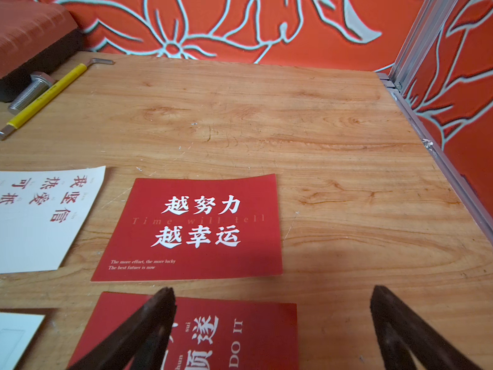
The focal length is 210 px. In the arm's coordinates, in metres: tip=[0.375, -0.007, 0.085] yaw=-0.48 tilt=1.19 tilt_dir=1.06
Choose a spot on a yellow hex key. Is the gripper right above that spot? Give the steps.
Yellow hex key: pixel (30, 111)
Spot straight below the gripper: (268, 326)
Gap right in the image ≈ -0.295 m
Gap up in the image ≈ 0.197 m
Image right, in the arm's axes = (cos(yaw), sin(yaw)) = (cos(-0.48), sin(-0.48)) = (0.887, -0.462)
Image up, in the arm's axes = (-sin(yaw), cos(yaw)) = (0.462, 0.887)
Move = gap right × image right + gap up × image up = -0.295 × (0.887, -0.462) + 0.197 × (0.462, 0.887) = (-0.171, 0.311) m
Target = tip + move = (0.375, -0.007) + (-0.171, 0.311) = (0.204, 0.304) m
Length of the move = √((-0.171)² + 0.311²) = 0.355 m
Lined up (within 0.02 m)? 0.355 ≥ 0.02, so no
